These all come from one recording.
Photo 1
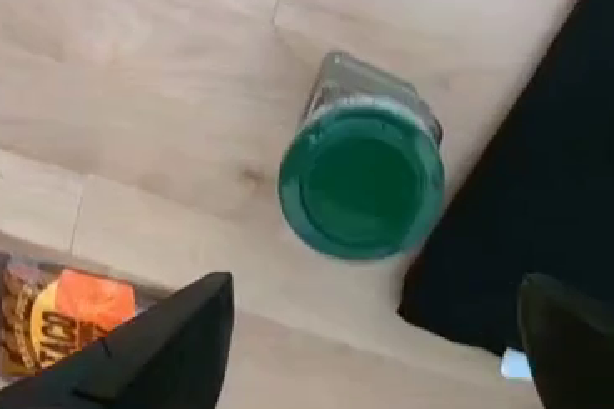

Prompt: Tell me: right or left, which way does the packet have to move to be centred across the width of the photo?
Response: Right.

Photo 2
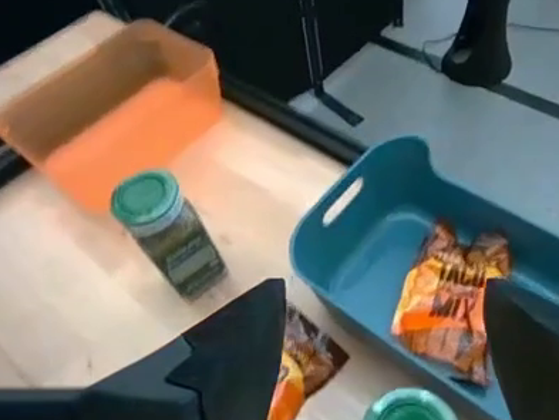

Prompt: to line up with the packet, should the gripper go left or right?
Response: Right.

